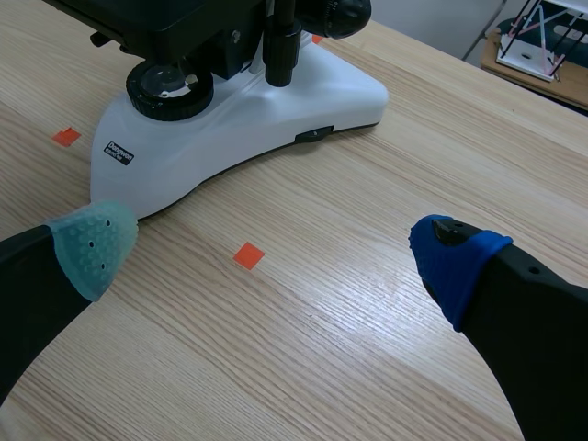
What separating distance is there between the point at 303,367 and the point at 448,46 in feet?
4.624

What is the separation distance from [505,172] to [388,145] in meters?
0.131

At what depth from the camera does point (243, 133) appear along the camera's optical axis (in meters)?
0.303

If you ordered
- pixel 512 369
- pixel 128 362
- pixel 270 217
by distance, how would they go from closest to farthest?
pixel 512 369 → pixel 128 362 → pixel 270 217

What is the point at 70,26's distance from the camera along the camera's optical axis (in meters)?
0.420

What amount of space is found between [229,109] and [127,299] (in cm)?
16.8

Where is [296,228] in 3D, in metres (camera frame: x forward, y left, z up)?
(0.321, 0.003, -0.009)

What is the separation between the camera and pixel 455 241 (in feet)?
0.308

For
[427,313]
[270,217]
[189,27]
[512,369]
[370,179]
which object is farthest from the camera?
[370,179]

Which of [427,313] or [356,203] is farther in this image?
[356,203]

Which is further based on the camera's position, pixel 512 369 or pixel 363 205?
pixel 363 205

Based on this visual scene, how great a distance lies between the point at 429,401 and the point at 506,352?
0.705 feet

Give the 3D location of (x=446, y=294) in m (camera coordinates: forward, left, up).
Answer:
(0.098, -0.040, -0.021)

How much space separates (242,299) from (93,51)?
33.7 cm

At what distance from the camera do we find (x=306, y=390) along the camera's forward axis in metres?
0.256

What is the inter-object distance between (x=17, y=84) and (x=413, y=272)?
43.7 cm

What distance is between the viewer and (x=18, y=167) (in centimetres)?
31.9

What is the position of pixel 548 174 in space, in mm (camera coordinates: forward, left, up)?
(389, -272, 49)

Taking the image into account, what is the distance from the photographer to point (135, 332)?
0.860 ft

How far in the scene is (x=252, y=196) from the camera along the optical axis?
33.2 centimetres

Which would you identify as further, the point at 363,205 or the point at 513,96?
the point at 513,96

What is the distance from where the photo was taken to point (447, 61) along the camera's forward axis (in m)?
0.471

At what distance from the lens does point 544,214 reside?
1.181ft
